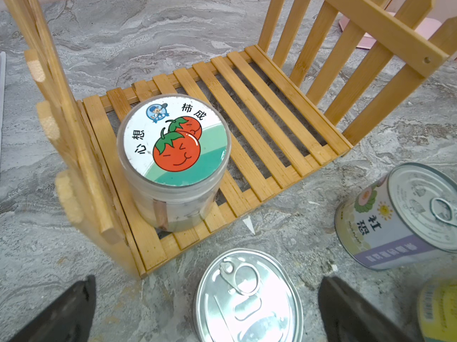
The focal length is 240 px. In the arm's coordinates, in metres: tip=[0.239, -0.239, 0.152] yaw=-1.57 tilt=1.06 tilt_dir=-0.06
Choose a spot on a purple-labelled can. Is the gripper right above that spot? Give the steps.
Purple-labelled can: at (410, 220)
Going straight down, the gripper lands at: (195, 301)
Gap right in the image ≈ 0.170 m
Gap up in the image ≈ 0.052 m
Image right, in the arm's axes = (cos(yaw), sin(yaw)) = (cos(-1.57), sin(-1.57)) = (0.001, -1.000)
Image up, in the arm's axes = (-sin(yaw), cos(yaw)) = (1.000, 0.001)
Move = gap right × image right + gap up × image up = 0.170 × (0.001, -1.000) + 0.052 × (1.000, 0.001) = (0.052, -0.170) m
Goal = tip + move = (0.239, -0.239) + (0.052, -0.170) = (0.291, -0.409) m
Distance to move = √(0.052² + (-0.170)²) = 0.178 m
Lined up (within 0.02 m)? 0.178 ≥ 0.02, so no
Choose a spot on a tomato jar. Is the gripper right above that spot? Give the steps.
Tomato jar: at (174, 138)
Going straight down, the gripper lands at: (195, 301)
Gap right in the image ≈ -0.020 m
Gap up in the image ≈ 0.091 m
Image right, in the arm's axes = (cos(yaw), sin(yaw)) = (cos(-1.57), sin(-1.57)) = (0.001, -1.000)
Image up, in the arm's axes = (-sin(yaw), cos(yaw)) = (1.000, 0.001)
Move = gap right × image right + gap up × image up = -0.020 × (0.001, -1.000) + 0.091 × (1.000, 0.001) = (0.091, 0.020) m
Goal = tip + move = (0.239, -0.239) + (0.091, 0.020) = (0.330, -0.219) m
Distance to move = √(0.091² + 0.020²) = 0.093 m
Lined up (within 0.02 m)? 0.093 ≥ 0.02, so no
